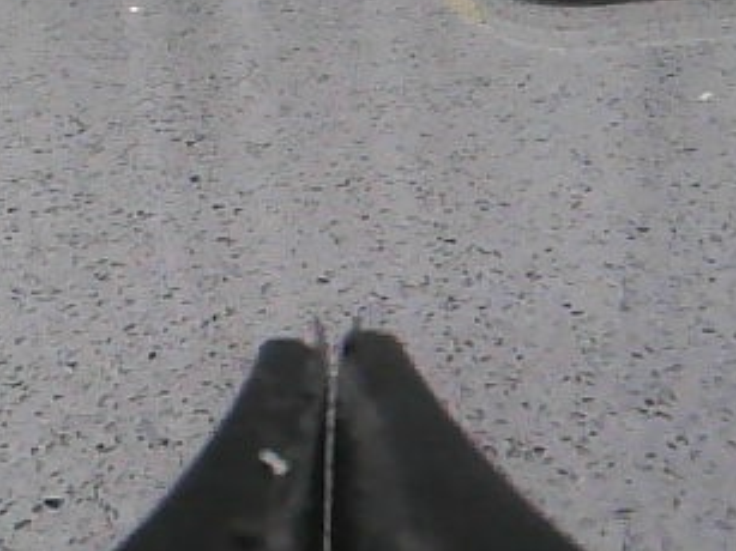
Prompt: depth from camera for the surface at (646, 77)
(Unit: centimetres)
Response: 34.8

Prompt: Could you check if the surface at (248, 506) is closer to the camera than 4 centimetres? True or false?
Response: False

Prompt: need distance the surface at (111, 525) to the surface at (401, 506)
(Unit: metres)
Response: 0.136

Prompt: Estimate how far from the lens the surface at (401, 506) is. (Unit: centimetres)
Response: 8.6

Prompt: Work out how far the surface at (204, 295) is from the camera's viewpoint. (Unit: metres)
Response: 0.268

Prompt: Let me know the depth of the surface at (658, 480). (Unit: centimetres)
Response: 21.2

